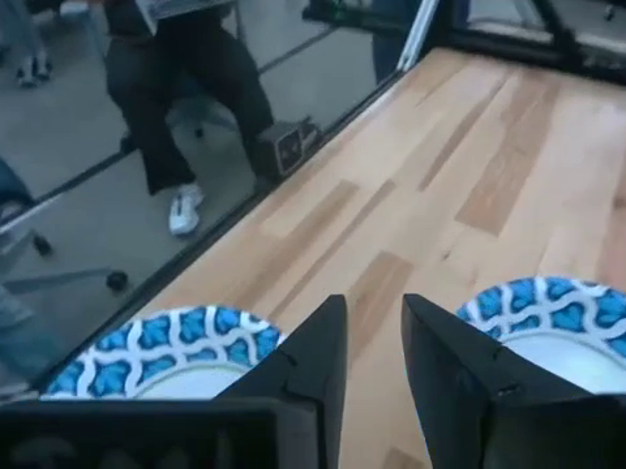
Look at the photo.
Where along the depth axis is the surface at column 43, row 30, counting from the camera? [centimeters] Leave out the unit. 289.4
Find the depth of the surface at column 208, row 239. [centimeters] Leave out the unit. 42.0
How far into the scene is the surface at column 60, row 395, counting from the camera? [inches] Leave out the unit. 10.6
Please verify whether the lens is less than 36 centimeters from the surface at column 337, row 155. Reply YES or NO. NO.
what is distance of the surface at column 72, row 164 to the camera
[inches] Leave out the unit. 79.5
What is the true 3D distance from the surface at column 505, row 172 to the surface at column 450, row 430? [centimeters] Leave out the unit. 45.2
